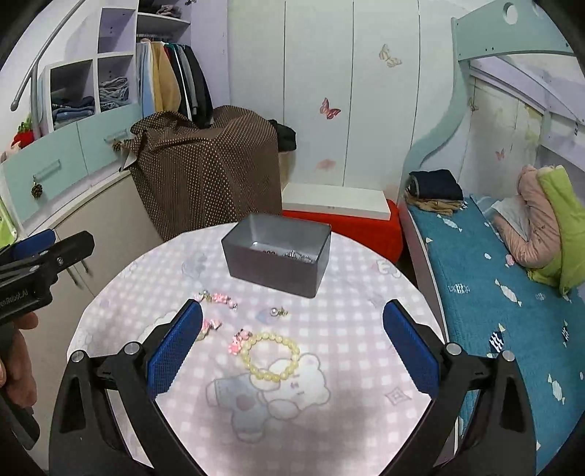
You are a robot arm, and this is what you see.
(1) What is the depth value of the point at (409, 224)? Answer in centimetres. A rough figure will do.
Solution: Somewhere near 110 cm.
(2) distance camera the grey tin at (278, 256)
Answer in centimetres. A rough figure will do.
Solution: It's roughly 29 cm from the lens.
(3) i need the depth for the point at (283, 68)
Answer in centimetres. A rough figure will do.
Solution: 105 cm or so.
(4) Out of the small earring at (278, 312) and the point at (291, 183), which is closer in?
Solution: The small earring at (278, 312) is in front.
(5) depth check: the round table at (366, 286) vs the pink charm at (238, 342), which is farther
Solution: The round table is further.
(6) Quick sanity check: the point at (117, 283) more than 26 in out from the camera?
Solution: no
